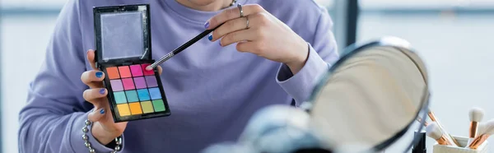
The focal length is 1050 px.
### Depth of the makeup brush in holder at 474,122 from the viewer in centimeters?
roughly 155 cm

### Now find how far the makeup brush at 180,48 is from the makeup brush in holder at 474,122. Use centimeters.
roughly 45 cm

